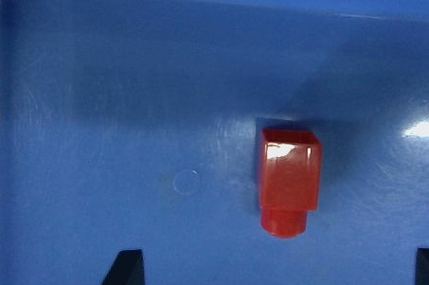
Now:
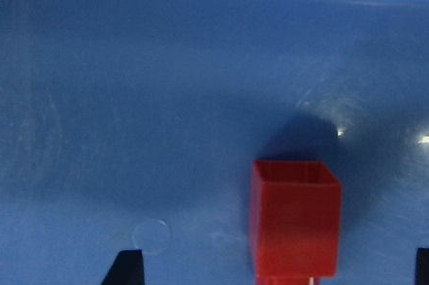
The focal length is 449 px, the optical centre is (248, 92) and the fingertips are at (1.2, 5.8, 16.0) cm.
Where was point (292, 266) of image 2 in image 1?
[286, 201]
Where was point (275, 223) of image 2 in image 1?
[274, 170]
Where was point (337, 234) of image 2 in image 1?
[318, 179]
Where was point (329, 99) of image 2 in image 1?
[320, 84]
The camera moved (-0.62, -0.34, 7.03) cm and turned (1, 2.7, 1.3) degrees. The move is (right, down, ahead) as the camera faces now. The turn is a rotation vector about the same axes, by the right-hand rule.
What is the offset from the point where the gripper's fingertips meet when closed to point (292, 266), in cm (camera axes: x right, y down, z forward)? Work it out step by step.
In image 1: (286, 201)
Lens distortion: small
Corrected for the turn = (286, 201) rotated by (-1, -2.7, -1.3) degrees = (267, 208)
Disparity in y = 208 − 266 = -58 px
Pixels from centre = 208 − 92 = 116 px
Depth = (focal length × move down − pixels from centre × move ahead) / disparity = (449 × (-0.34) − 116 × 7.03) / (-58) = (-152.66 − 815.48) / (-58) = -968.14 / (-58) = 16.7 cm
Right of the camera = (x − centre x) × depth / focal length = (292 − 248) × 16.7 / 449 = 1.6 cm
Down from the camera = (y − centre y) × depth / focal length = (266 − 92) × 16.7 / 449 = 6.5 cm
From the fingertips = (right, down, depth) − fingertips = (1.6, 6.5, 16.7) − (1.2, 5.8, 16.0) = (0.4, 0.7, 0.7) cm
Would the fingertips close on that exact spot? maybe
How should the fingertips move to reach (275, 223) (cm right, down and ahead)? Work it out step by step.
In image 1: (274, 170)
Lens distortion: small
Corrected for the turn = (274, 170) rotated by (-1, -2.7, -1.3) degrees = (255, 178)
Disparity in y = 178 − 223 = -45 px
Pixels from centre = 178 − 92 = 86 px
Depth = (focal length × move down − pixels from centre × move ahead) / disparity = (449 × (-0.34) − 86 × 7.03) / (-45) = (-152.66 − 604.58) / (-45) = -757.24 / (-45) = 16.8 cm
Right of the camera = (x − centre x) × depth / focal length = (275 − 248) × 16.8 / 449 = 1.0 cm
Down from the camera = (y − centre y) × depth / focal length = (223 − 92) × 16.8 / 449 = 4.9 cm
From the fingertips = (right, down, depth) − fingertips = (1.0, 4.9, 16.8) − (1.2, 5.8, 16.0) = (-0.2, -0.9, 0.8) cm
Would the fingertips close on that exact spot? maybe
